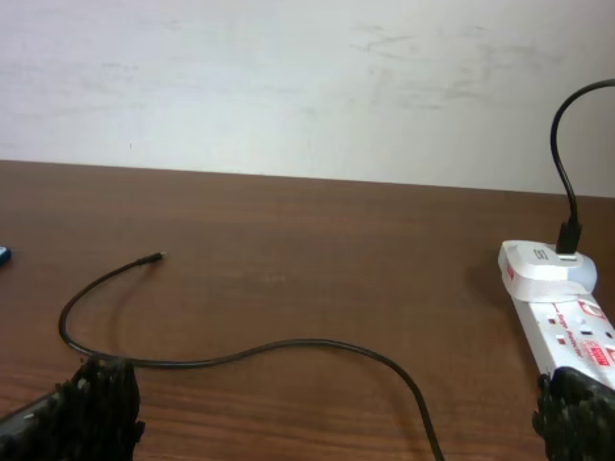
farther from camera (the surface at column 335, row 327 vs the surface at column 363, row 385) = the surface at column 335, row 327
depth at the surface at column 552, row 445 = 0.09 m
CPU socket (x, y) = no CPU socket in this image
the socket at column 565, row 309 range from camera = 0.33 m
